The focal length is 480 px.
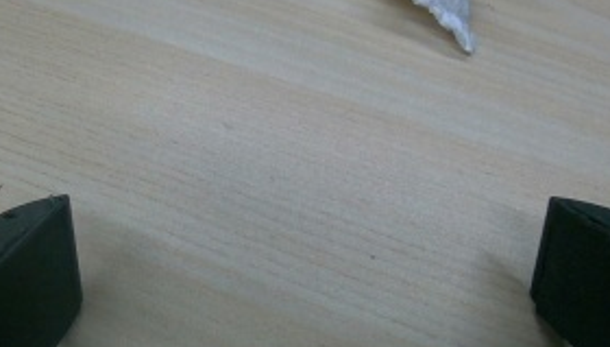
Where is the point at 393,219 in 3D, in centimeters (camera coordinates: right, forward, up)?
(1.9, 10.8, -1.0)

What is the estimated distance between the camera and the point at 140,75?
0.121 m

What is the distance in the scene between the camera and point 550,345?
98mm

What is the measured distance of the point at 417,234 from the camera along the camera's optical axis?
0.106 metres

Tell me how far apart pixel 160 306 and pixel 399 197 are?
58 millimetres

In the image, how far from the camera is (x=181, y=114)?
0.116 meters

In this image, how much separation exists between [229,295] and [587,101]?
10.2cm

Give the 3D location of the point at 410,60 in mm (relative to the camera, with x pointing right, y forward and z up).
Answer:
(28, 130, 30)

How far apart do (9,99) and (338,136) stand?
8.4cm

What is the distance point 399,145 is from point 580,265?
4.9 centimetres

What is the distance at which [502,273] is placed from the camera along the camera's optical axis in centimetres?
10.4

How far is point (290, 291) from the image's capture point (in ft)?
0.322

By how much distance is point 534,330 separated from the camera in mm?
99

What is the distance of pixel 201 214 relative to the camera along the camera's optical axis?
10.4cm

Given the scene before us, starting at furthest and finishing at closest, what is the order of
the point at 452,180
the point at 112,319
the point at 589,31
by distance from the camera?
the point at 589,31 > the point at 452,180 > the point at 112,319

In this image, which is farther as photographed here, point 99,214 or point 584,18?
point 584,18

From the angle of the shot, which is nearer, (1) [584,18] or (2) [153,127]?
(2) [153,127]

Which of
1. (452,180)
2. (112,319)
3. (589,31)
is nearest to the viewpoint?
(112,319)

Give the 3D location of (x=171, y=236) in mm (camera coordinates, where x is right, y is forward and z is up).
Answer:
(-29, 102, -14)

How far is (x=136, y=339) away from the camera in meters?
0.091

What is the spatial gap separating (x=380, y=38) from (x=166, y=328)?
92mm

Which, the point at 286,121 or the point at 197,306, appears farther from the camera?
the point at 286,121

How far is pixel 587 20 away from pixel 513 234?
74mm
